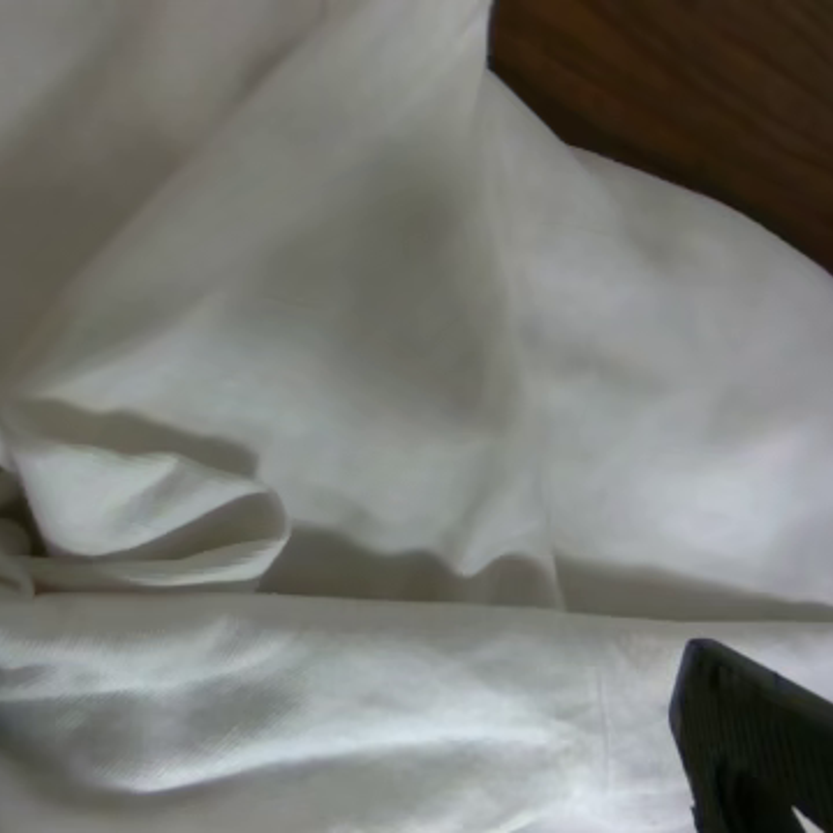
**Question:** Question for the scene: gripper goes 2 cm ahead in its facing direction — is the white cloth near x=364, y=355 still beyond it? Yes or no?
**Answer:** Yes

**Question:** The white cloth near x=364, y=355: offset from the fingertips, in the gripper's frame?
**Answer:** 0.8 cm to the right / 3.0 cm up / 3.8 cm forward

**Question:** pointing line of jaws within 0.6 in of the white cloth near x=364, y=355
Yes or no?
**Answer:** No

